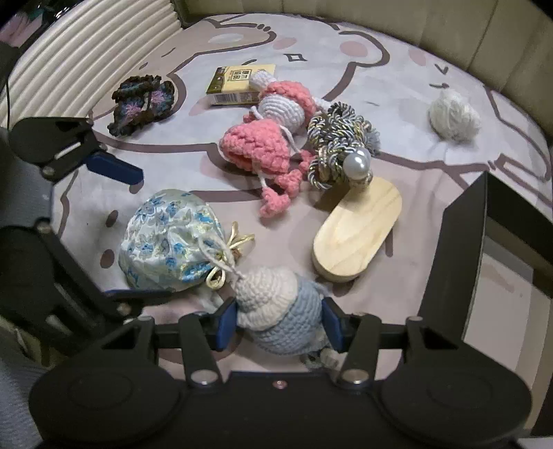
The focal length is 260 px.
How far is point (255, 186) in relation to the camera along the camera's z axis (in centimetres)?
22.3

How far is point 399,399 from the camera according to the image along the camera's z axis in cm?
4.5

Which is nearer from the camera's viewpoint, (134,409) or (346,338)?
(134,409)

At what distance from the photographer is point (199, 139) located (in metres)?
0.24

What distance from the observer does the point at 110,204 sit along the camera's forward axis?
22.0 cm

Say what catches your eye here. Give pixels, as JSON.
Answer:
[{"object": "open black box", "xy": [484, 249]}]

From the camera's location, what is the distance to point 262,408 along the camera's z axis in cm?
4.6

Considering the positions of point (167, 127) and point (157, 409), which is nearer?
point (157, 409)

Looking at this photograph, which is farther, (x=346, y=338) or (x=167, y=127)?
(x=167, y=127)

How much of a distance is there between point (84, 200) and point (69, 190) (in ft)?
0.13

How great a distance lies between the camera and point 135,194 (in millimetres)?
223

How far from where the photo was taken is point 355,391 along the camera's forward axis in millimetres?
51

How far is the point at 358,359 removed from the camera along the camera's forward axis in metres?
0.06

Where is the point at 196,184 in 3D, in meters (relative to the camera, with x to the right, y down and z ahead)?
(-0.081, -0.054, 0.225)

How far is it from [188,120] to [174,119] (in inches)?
0.85

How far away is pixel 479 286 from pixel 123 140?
41.1cm

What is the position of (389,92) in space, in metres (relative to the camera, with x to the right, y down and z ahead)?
(0.142, -0.200, 0.277)

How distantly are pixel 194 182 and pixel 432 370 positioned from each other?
23.1 cm
